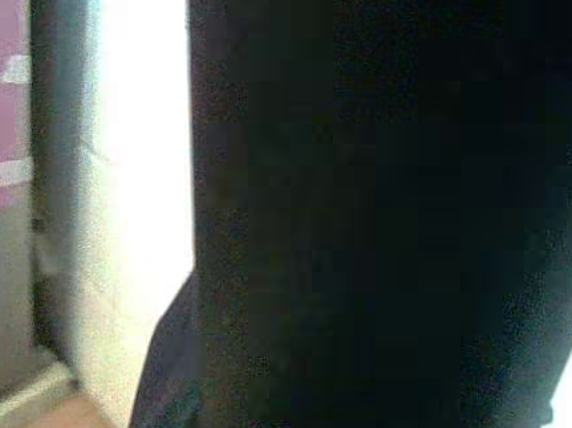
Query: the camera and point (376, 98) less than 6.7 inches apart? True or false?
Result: true
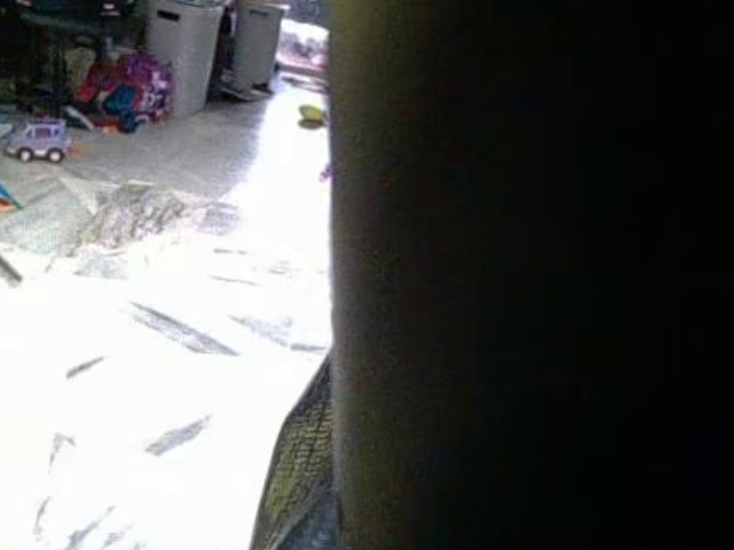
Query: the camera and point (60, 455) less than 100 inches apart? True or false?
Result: true
